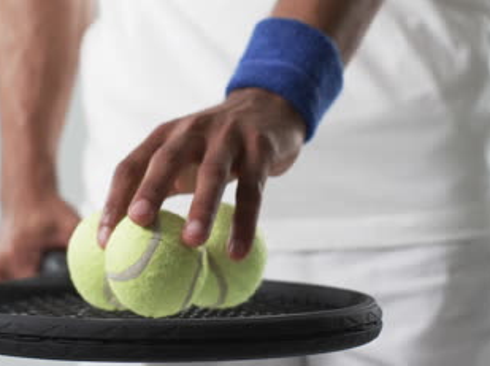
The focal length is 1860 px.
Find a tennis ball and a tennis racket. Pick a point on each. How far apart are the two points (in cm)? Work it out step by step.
Tennis ball: pixel (154, 266), depth ≈ 117.2 cm
Tennis racket: pixel (141, 338), depth ≈ 107.8 cm
Offset in the image plane ≈ 3.6 cm
Depth offset = 117.2 - 107.8 = 9.4 cm
Distance = sqrt(offset in the image plane^2 + depth offset^2) = sqrt(3.6^2 + 9.4^2) = 10.1 cm
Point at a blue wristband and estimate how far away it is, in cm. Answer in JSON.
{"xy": [292, 67], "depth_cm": 120.9}
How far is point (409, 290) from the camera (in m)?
1.49
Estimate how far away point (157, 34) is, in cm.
157.7
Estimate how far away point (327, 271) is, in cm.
151.4
